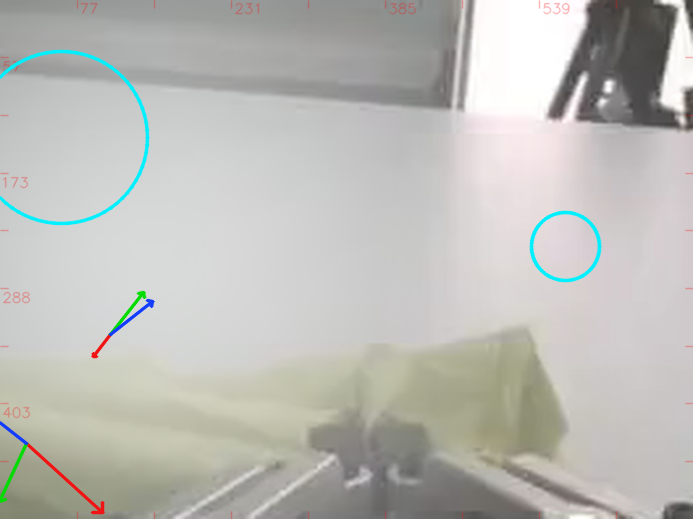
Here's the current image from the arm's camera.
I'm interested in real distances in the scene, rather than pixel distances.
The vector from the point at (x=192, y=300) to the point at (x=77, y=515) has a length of fourteen centimetres.
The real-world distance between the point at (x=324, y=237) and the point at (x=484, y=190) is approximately twelve centimetres.
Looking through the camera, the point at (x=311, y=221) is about forty-seven centimetres away.
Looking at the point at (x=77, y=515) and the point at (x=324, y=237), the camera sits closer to the point at (x=77, y=515).
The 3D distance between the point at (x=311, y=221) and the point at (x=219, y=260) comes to seven centimetres.
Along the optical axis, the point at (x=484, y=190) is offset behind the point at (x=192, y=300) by fourteen centimetres.
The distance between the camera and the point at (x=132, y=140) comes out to fifty-eight centimetres.
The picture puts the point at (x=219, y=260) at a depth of forty-two centimetres.
